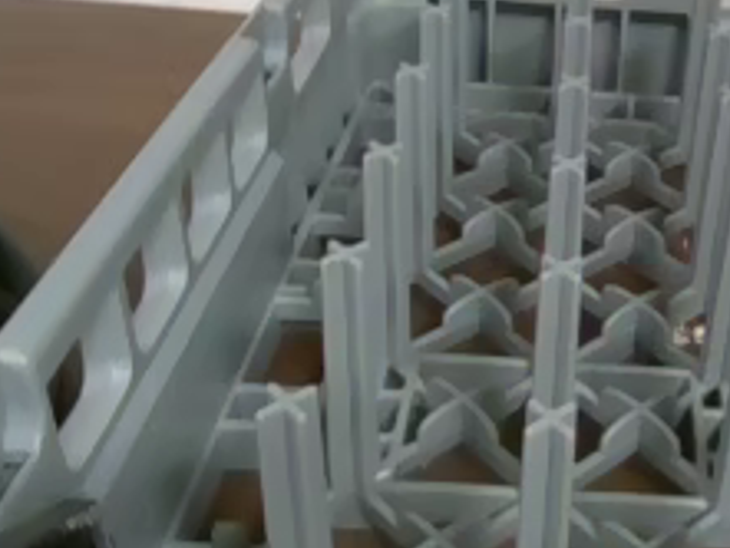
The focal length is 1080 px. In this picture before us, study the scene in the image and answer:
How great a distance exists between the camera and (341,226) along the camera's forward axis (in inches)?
16.42

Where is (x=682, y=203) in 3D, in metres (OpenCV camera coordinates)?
(0.131, -0.029, 0.431)

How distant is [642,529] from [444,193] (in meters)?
0.177

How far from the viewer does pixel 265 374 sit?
372 mm

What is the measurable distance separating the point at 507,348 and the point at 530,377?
1.7 centimetres

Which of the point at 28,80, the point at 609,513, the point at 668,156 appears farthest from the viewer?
the point at 28,80

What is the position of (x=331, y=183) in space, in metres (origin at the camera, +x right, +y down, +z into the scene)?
(-0.011, -0.036, 0.434)

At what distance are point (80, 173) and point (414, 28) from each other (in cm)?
15.6

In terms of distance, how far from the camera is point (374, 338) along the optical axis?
0.329m

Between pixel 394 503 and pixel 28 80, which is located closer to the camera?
pixel 394 503

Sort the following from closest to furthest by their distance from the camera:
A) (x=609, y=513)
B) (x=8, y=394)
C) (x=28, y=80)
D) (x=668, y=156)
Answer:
1. (x=8, y=394)
2. (x=609, y=513)
3. (x=668, y=156)
4. (x=28, y=80)

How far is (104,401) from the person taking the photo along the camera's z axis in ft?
0.913

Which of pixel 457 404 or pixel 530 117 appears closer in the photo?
pixel 457 404

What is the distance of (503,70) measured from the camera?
1.640 feet

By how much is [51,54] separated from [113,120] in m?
0.086

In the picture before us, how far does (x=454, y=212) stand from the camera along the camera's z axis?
1.402 ft

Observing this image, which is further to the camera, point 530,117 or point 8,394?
point 530,117

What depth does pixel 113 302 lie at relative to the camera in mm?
274

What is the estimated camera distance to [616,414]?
0.331m

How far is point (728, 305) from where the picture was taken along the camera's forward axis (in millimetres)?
335

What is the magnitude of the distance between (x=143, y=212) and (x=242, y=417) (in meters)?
0.086

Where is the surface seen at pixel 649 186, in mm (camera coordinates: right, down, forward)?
(120, -36, 444)

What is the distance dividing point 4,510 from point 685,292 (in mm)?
235
